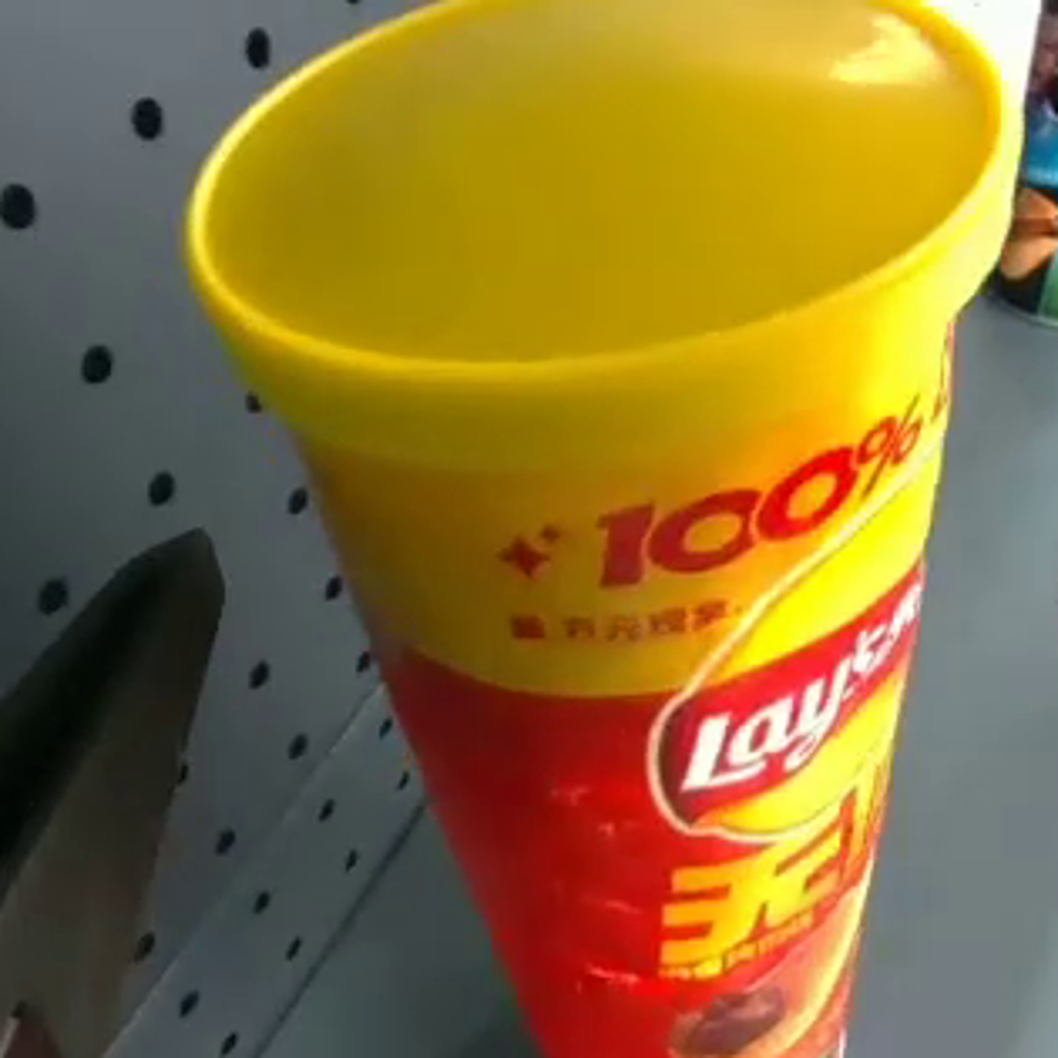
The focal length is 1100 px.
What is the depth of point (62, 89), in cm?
14.6
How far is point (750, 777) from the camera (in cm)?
11.4
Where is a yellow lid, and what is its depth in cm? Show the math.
Position in the image: (552, 189)
Edges: (190, 249), (1012, 162)
Size in pixels = √((1012 - 190)² + (249 - 162)²) = 827 px
Physical size ≈ 6.5 cm
Distance from the camera = focal length · physical size / size in pixels = 1100 · 6.5 / 827 = 8.6 cm
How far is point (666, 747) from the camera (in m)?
0.11
